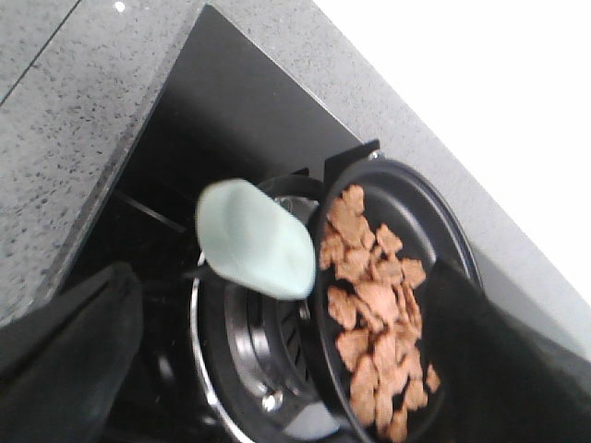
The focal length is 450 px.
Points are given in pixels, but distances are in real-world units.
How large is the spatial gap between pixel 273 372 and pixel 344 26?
0.326m

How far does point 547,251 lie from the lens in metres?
0.692

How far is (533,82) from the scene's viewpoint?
44.1 centimetres

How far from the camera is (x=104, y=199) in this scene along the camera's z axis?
240 mm

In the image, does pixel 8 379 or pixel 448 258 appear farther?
pixel 448 258

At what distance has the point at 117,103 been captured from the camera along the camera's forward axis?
261 mm

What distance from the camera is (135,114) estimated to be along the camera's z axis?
26.8cm

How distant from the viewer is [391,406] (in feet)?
0.768

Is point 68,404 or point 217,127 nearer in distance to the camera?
point 68,404

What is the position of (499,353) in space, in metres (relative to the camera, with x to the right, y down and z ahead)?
(0.036, 0.027, 0.080)

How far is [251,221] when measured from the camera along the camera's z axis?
5.86 inches

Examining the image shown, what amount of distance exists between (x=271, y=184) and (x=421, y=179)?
4.03 inches

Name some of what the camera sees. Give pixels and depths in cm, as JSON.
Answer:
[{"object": "meat", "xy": [374, 309], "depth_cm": 24.3}]

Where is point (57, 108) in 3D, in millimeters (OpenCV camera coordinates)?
(-124, -48, 237)

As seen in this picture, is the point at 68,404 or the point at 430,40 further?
the point at 430,40

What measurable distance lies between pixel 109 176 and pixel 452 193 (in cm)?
41.7

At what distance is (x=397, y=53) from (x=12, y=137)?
0.349 metres

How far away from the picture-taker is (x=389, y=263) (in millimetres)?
269
